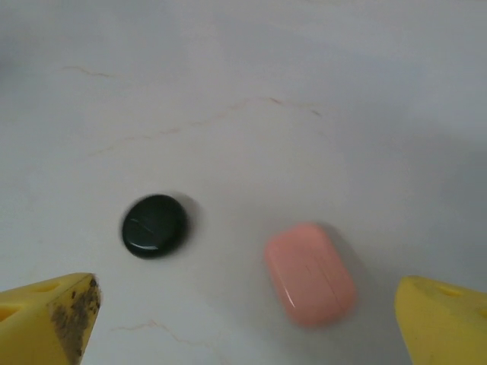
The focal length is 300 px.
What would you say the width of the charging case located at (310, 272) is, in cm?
4.3
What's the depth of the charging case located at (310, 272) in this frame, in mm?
177
